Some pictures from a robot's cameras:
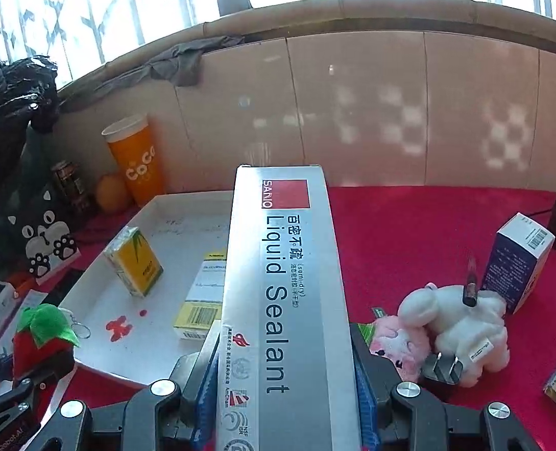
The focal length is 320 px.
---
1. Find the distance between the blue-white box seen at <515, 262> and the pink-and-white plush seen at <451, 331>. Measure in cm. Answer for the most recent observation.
Estimated: 9.6 cm.
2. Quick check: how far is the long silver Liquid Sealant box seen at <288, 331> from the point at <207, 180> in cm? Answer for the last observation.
About 50.3 cm, straight-line.
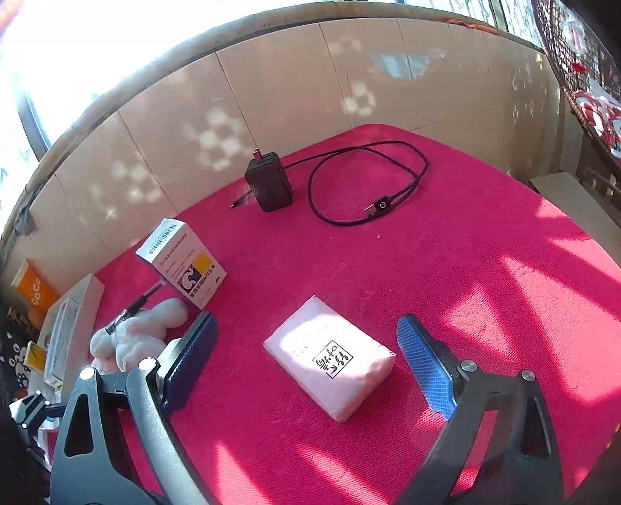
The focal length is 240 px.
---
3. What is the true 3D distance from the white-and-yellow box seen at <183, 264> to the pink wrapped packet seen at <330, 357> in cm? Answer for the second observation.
Just about 15.7 cm.
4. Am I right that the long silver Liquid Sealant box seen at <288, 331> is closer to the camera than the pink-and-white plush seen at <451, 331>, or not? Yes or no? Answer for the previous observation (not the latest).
yes
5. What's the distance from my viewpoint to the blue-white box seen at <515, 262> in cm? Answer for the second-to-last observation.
Roughly 22.6 cm.
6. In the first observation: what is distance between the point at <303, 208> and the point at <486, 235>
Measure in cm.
Looks like 33.6 cm.
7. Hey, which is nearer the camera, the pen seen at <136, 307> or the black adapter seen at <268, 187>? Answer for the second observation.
The closer one is the pen.
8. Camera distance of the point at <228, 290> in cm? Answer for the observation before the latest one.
That's 10.8 cm.
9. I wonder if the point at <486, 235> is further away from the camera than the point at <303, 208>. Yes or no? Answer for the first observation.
yes
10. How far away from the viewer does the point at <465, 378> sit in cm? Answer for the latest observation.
Depth: 6.1 cm.
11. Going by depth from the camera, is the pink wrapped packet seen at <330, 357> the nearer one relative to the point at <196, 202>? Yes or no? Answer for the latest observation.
yes
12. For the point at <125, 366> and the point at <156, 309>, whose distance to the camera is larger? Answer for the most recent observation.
The point at <156, 309>, I'd say.
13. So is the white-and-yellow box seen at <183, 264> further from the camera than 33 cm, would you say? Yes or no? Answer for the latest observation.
no
